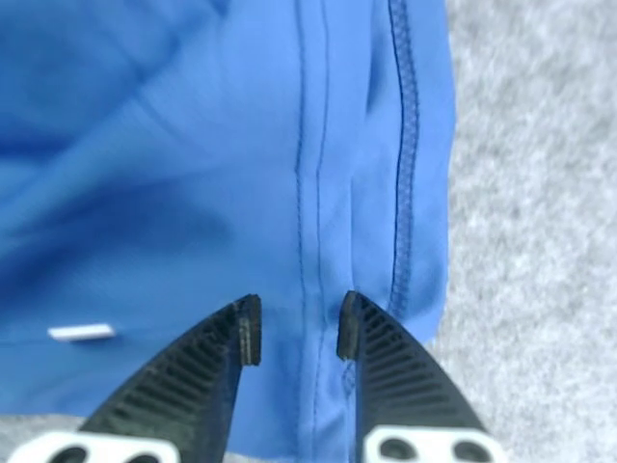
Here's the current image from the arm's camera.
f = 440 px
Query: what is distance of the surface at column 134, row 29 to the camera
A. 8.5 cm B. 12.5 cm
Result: B. 12.5 cm
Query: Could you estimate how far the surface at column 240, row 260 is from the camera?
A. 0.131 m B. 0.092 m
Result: A. 0.131 m
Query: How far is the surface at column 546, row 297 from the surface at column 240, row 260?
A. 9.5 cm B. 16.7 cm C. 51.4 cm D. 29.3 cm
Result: A. 9.5 cm
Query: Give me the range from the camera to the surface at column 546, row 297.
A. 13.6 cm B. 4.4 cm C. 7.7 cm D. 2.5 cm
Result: A. 13.6 cm
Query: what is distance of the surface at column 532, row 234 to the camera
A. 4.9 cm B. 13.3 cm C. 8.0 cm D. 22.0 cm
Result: B. 13.3 cm
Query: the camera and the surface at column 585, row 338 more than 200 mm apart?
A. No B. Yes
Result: A. No
